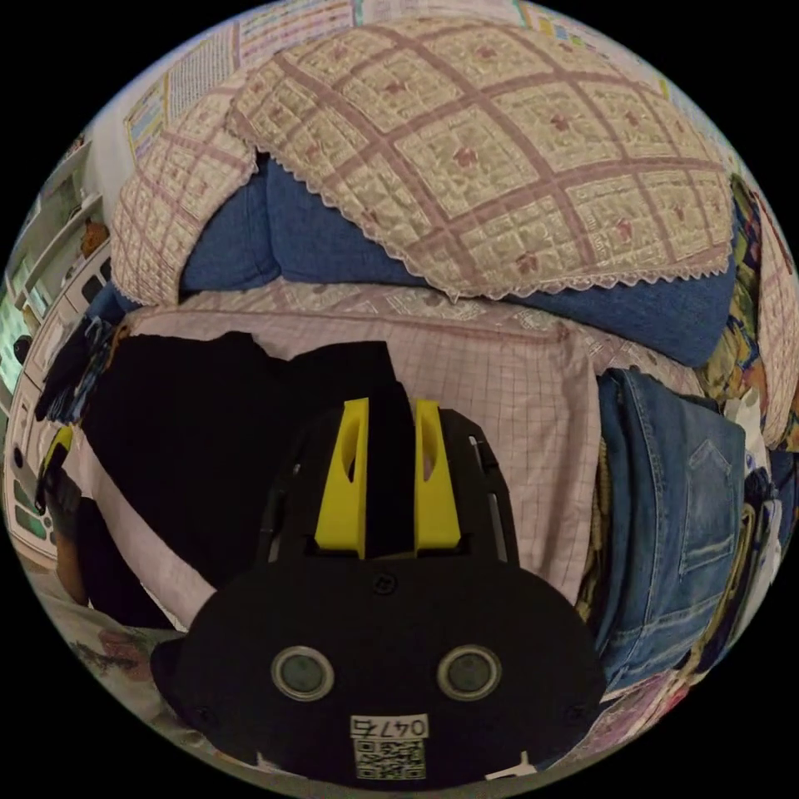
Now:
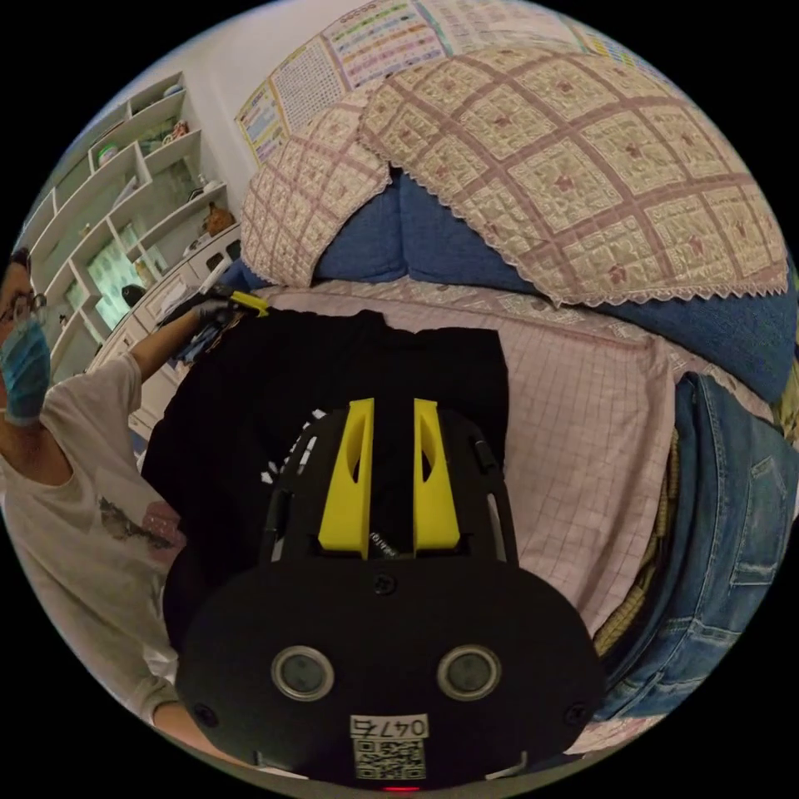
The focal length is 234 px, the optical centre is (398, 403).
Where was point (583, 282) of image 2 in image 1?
[485, 273]
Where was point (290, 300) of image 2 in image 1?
[157, 323]
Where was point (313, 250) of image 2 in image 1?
[174, 262]
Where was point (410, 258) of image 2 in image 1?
[280, 258]
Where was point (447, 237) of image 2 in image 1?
[317, 231]
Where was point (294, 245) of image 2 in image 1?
[156, 258]
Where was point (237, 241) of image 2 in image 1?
[108, 260]
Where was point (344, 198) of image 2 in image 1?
[204, 196]
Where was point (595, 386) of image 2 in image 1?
[505, 395]
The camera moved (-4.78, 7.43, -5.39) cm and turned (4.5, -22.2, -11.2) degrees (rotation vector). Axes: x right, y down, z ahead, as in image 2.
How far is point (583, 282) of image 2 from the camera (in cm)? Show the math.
In image 1: (485, 273)
Lens distortion: too large to triangulate
Estimated depth ≈ 29.8 cm
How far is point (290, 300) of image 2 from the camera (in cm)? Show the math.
In image 1: (157, 323)
Lens distortion: too large to triangulate
Estimated depth ≈ 80.1 cm
